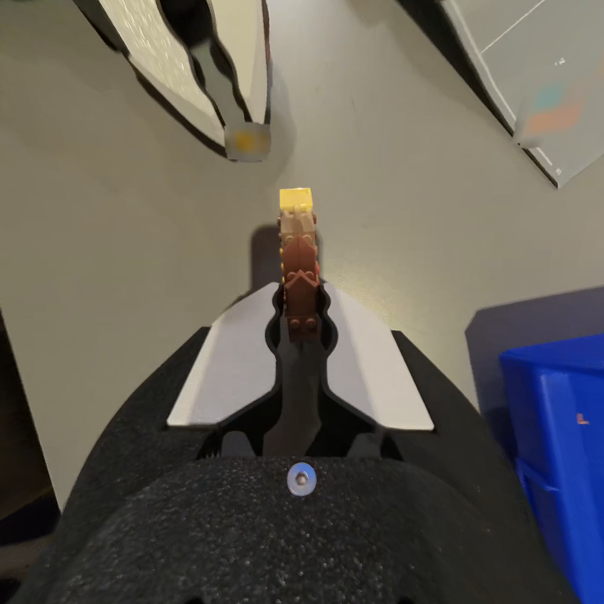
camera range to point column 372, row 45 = 17.0 cm
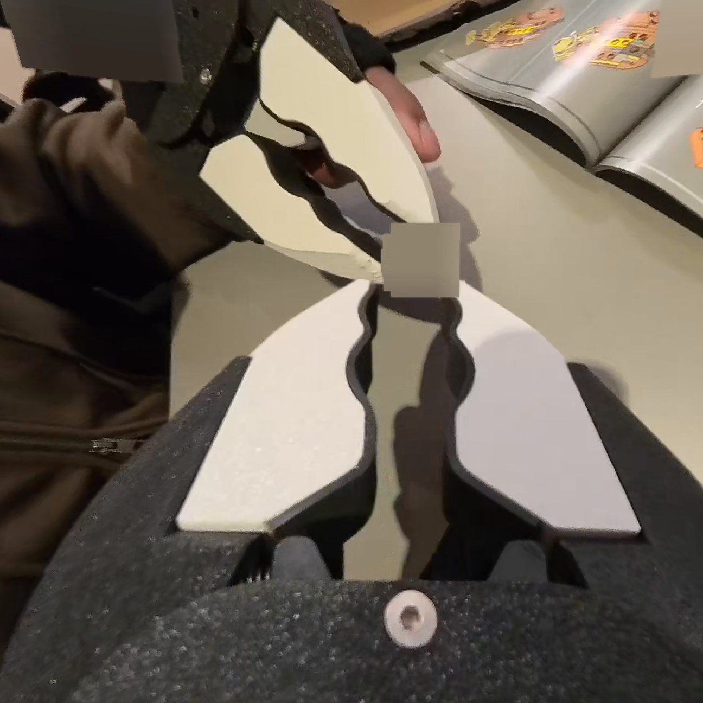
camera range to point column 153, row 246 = 36.3 cm
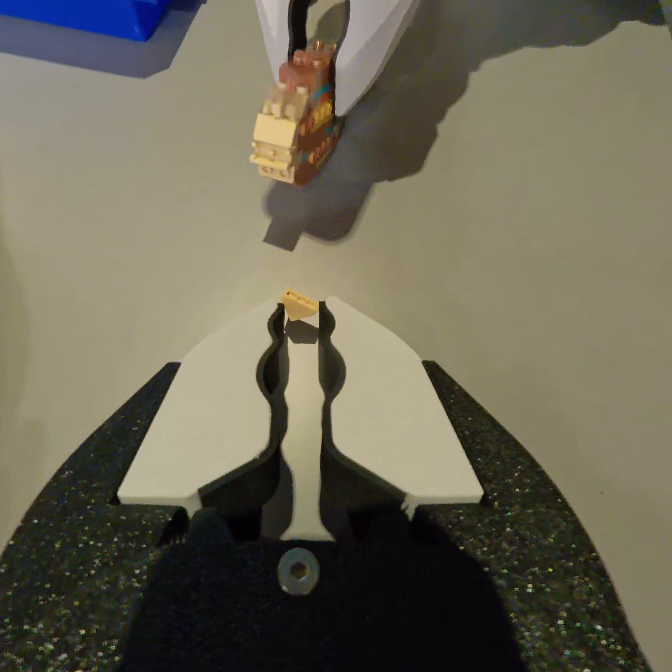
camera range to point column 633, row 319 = 18.5 cm
